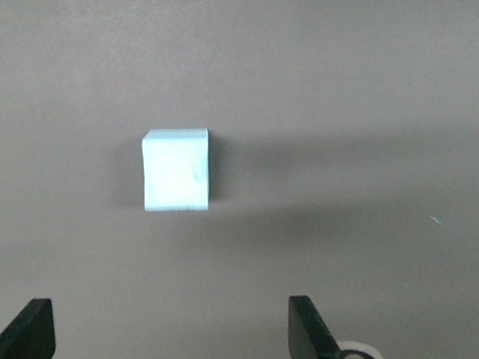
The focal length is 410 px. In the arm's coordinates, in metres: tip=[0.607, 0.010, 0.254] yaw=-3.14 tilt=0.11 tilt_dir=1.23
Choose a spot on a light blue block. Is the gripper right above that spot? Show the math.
Light blue block: at (175, 153)
Spot straight below the gripper: (194, 199)
Offset right in the picture ~ -0.016 m
Offset up in the picture ~ 0.041 m
Picture right, in the arm's axes = (cos(yaw), sin(yaw)) = (cos(-3.14), sin(-3.14)) = (-1.000, -0.002)
Picture up, in the arm's axes = (-sin(yaw), cos(yaw)) = (0.002, -1.000)
Move = offset right * picture right + offset up * picture up = -0.016 * (-1.000, -0.002) + 0.041 * (0.002, -1.000) = (0.016, -0.041) m
Target = tip + move = (0.607, 0.010) + (0.016, -0.041) = (0.623, -0.031) m
Length of the move = sqrt(0.016**2 + (-0.041)**2) = 0.044 m
Lined up (within 0.02 m)? 0.044 >= 0.02, so no
